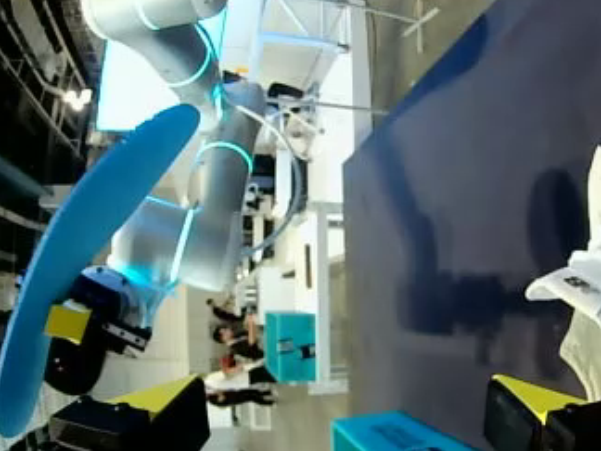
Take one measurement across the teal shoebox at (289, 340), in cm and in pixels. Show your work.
Real span ≈ 28.7 cm
Opposite edges: (289, 312), (289, 381)
Apparent span = 381 - 312 = 69 px
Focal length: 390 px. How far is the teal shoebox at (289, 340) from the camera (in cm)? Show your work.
Depth = focal length · real span / apparent span = 390 · 28.7 / 69 = 162.2 cm
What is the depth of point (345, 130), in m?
3.15
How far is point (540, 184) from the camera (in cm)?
42.0
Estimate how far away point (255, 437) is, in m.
7.17
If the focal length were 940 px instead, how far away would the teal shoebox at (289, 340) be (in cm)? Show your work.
Depth = focal length · real span / apparent span = 940 · 28.7 / 69 = 391.0 cm
